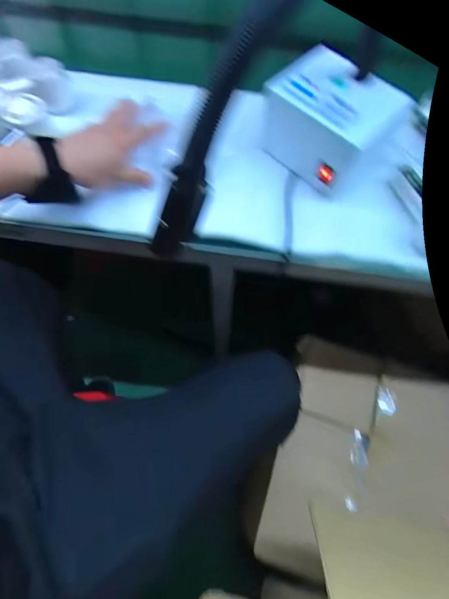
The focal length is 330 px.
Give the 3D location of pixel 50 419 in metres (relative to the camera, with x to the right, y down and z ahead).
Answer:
(-0.225, 0.154, 0.418)

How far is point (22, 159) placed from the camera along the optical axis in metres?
0.38

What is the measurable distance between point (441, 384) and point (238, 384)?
549 millimetres

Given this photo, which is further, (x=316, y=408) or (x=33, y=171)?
(x=316, y=408)

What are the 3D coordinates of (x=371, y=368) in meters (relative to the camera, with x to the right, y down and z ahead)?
(0.365, 0.172, 0.807)

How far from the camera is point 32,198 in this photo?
435 mm

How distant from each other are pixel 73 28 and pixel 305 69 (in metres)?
0.84

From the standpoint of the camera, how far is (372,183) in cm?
50.4

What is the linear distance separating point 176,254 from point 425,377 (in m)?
0.67

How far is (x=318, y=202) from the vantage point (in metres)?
0.54

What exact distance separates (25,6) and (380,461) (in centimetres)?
165.5

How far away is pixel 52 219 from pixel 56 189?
53 mm

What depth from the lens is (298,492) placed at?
2.248 ft

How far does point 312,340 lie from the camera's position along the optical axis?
80.0 cm

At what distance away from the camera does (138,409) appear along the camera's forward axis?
0.47 metres

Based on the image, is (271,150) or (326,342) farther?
(326,342)

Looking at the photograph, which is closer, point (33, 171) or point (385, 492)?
point (33, 171)

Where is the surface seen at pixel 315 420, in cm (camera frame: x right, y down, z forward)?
(20.6, 27.4, 73.7)

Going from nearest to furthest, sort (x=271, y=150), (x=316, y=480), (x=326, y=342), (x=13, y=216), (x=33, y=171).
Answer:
(x=33, y=171) < (x=13, y=216) < (x=271, y=150) < (x=316, y=480) < (x=326, y=342)

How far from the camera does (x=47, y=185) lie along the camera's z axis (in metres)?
0.42

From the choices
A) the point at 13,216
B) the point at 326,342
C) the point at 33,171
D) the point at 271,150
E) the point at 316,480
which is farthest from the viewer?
the point at 326,342

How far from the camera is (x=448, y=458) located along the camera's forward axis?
71.0 cm

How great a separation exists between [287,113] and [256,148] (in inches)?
3.19
